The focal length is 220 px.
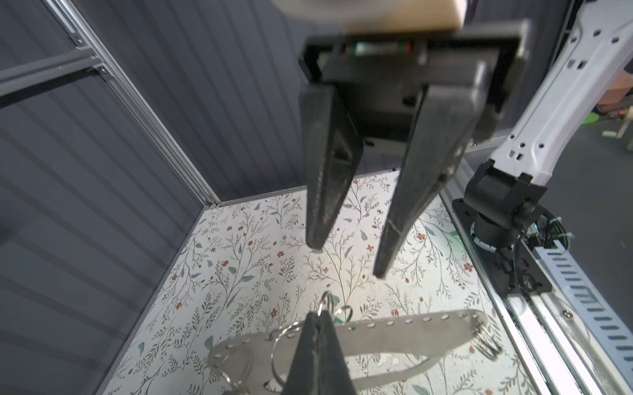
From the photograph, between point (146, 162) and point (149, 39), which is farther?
point (146, 162)

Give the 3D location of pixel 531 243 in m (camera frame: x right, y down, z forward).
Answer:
(0.376, 0.074, 0.388)

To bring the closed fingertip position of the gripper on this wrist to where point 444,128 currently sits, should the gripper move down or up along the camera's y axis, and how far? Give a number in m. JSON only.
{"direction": "up", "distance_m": 0.075}

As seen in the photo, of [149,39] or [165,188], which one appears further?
[165,188]

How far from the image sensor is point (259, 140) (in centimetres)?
66.3

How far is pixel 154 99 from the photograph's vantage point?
1.981 ft

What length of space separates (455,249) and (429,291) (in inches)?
3.85

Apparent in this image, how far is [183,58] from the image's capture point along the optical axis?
20.94 inches

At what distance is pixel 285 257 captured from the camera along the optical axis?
51.9 centimetres

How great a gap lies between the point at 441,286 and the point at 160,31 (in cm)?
76.1

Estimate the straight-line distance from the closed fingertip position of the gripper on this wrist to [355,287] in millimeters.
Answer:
353

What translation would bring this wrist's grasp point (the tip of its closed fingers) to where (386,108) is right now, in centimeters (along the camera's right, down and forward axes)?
(3.5, -9.2, 1.7)

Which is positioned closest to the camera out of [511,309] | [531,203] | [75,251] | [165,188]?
[531,203]

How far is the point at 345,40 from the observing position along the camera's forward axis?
10.9cm

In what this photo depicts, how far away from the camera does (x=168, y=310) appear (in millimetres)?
511

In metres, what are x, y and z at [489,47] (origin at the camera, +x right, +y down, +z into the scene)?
(0.067, -0.054, 0.085)

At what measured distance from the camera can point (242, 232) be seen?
62.3 centimetres

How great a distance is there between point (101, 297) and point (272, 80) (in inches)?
23.50

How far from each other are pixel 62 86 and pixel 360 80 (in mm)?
684

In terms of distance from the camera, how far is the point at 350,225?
52.8 cm

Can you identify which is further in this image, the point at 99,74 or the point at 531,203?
the point at 99,74

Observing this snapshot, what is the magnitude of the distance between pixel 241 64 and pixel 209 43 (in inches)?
3.05

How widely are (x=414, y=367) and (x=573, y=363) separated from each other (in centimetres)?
18.8

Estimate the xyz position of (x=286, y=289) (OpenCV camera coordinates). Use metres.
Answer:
(-0.062, 0.178, 0.461)

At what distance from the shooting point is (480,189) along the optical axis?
332 mm

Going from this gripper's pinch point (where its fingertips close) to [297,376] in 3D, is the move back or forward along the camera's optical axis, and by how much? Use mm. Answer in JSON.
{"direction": "back", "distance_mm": 32}

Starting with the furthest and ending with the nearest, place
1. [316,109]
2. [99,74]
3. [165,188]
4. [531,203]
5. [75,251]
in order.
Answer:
[165,188] > [99,74] > [75,251] > [531,203] > [316,109]
